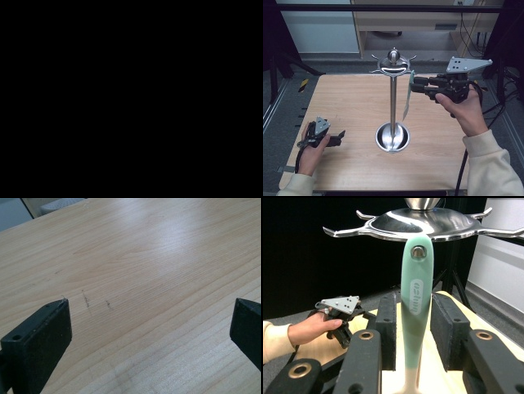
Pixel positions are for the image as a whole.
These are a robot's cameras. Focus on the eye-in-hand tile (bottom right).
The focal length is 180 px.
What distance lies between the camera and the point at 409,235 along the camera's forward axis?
3.63 inches

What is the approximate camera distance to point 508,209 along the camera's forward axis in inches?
51.67

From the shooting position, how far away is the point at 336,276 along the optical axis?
1494 mm

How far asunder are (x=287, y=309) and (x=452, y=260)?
144.7cm

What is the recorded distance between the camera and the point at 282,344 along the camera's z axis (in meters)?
0.43

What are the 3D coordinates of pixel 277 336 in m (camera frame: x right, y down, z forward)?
(-0.276, 0.096, 0.428)

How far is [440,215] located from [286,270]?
144.4cm

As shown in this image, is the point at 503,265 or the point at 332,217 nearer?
the point at 332,217

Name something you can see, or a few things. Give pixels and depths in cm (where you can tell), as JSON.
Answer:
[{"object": "mint-green utensil handle", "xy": [415, 299], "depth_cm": 10.5}, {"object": "hook", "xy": [418, 251]}]

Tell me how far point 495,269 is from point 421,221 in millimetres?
1713

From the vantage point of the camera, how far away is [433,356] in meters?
0.49

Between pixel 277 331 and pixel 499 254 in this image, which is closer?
pixel 277 331

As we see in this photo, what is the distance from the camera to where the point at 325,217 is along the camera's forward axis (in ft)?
4.08

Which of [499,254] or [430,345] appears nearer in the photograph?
[430,345]

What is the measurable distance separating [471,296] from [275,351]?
1788 mm

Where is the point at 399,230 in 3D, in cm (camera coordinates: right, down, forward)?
(0.3, -3.4, 9.3)

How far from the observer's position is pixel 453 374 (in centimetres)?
44.5

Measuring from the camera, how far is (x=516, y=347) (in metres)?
0.50
